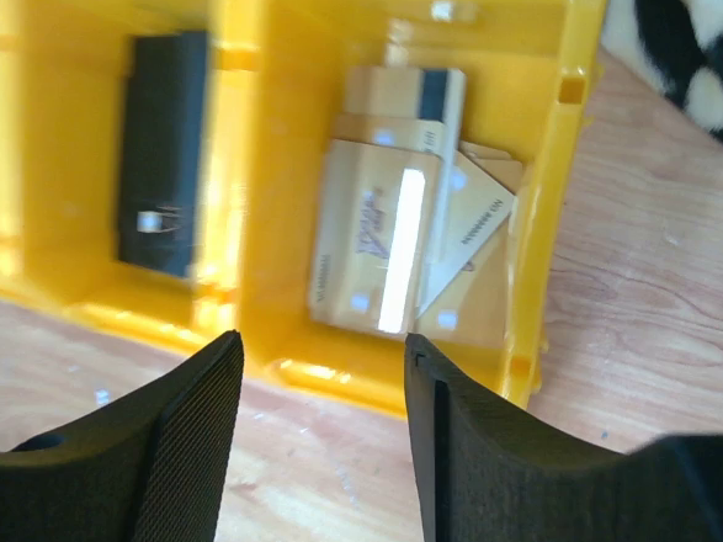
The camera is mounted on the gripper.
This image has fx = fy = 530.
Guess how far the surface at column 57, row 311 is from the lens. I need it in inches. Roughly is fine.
11 inches.
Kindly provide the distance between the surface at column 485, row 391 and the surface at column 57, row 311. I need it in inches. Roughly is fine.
10 inches.
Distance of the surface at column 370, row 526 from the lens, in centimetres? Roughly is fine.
29 centimetres.
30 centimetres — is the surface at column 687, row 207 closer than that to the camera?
Yes.
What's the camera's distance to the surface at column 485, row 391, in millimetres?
101 millimetres.
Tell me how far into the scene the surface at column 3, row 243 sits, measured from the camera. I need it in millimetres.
243 millimetres.
